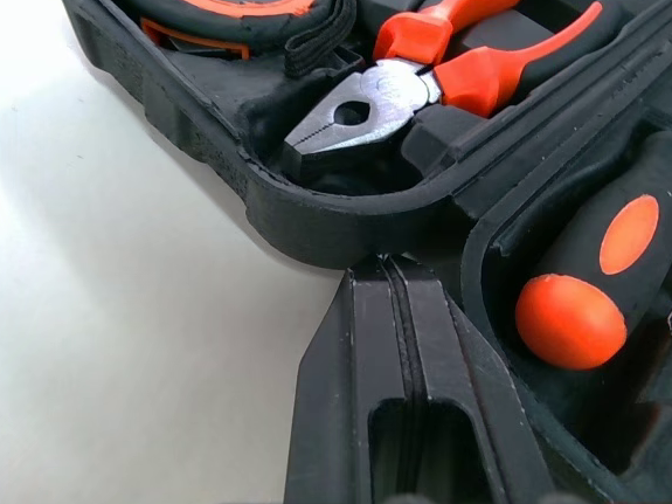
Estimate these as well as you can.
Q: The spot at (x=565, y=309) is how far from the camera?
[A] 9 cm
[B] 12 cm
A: A
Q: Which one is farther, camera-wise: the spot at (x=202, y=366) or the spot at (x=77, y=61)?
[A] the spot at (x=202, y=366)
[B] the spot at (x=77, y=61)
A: B
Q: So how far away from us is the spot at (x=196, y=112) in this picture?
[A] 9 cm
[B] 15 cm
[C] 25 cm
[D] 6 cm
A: A
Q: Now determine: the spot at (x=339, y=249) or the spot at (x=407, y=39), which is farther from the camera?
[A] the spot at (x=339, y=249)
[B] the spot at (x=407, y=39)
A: B
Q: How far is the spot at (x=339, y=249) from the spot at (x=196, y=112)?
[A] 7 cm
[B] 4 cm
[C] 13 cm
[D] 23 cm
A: B
